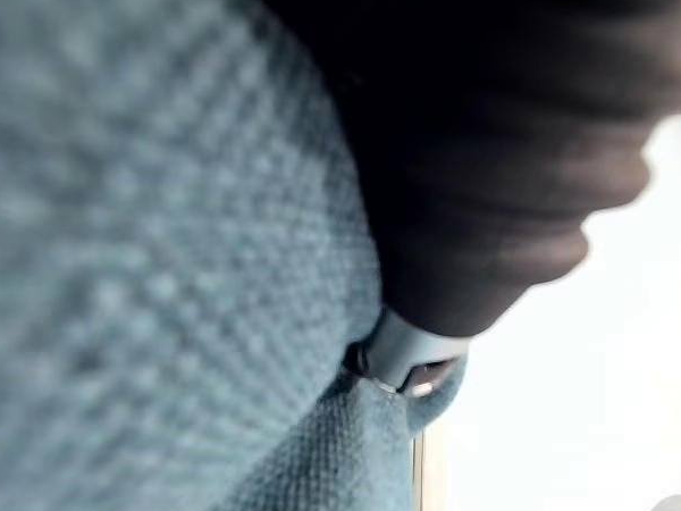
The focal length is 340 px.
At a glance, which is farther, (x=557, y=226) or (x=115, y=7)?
(x=557, y=226)

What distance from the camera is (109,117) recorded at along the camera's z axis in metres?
0.031

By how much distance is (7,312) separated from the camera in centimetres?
2.7

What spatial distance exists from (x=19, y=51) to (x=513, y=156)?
59 millimetres

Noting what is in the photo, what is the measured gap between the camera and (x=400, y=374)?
0.262 feet

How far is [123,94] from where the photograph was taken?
0.104ft

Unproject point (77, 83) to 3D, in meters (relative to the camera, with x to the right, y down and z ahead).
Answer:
(-0.022, -0.015, 0.030)

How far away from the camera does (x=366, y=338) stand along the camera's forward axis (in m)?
0.078

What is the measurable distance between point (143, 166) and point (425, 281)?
53 millimetres

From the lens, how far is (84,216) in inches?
1.19

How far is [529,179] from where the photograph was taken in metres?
0.055

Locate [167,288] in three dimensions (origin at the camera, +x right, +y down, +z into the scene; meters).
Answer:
(-0.018, 0.003, 0.035)

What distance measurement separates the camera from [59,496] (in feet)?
0.091

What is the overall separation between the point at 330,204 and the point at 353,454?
4.5 cm

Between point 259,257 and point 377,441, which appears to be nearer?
point 259,257

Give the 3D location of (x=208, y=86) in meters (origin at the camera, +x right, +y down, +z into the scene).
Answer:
(-0.014, -0.017, 0.036)

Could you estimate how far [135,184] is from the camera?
1.29 inches

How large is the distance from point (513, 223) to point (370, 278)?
28 mm

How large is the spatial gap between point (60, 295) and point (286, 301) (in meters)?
0.025

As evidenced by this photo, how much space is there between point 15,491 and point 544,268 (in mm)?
77
